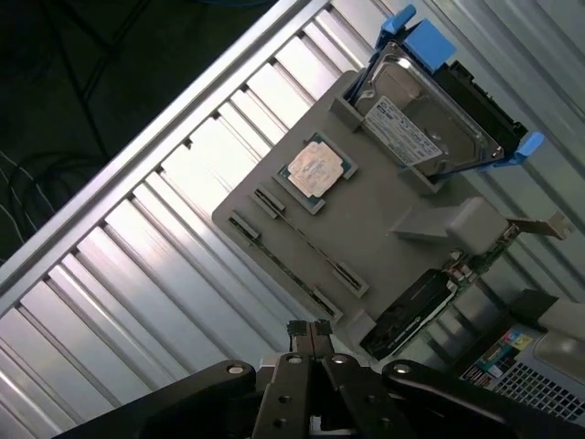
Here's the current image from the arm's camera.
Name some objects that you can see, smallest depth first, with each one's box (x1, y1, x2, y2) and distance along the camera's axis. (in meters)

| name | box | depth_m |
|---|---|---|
| hard drive | [354, 42, 505, 177] | 0.255 |
| CPU processor | [279, 134, 355, 206] | 0.345 |

